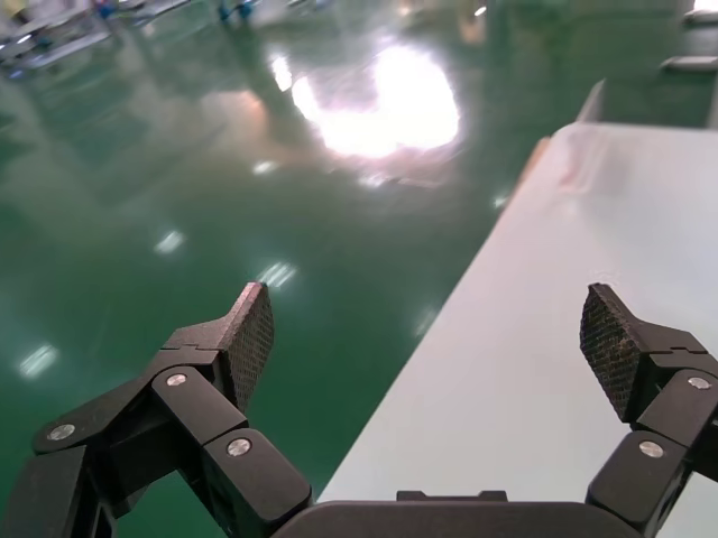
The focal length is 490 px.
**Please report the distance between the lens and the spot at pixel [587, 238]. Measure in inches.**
roughly 27.9 inches

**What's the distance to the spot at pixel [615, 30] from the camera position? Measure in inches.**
roughly 130.0 inches

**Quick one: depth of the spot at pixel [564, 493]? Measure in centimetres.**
roughly 45.8 centimetres

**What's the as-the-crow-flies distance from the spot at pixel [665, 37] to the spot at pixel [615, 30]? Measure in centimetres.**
roughly 33.8 centimetres

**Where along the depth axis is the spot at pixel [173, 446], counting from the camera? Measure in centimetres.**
roughly 10.8 centimetres

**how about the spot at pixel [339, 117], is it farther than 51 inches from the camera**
yes

